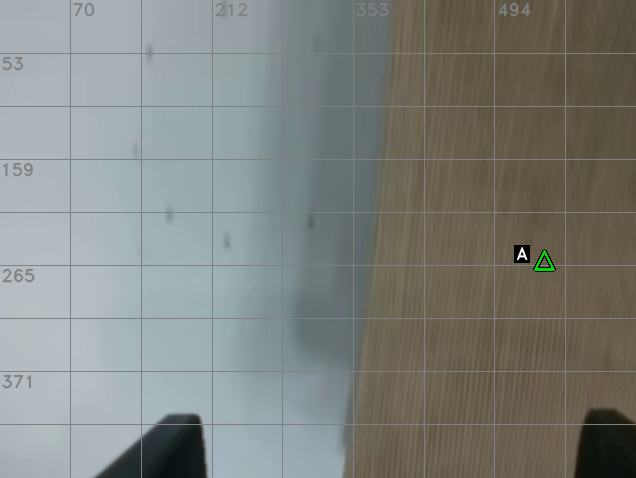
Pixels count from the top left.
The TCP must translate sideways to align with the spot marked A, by 5.7cm right.
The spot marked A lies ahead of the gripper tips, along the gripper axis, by 13.0cm.
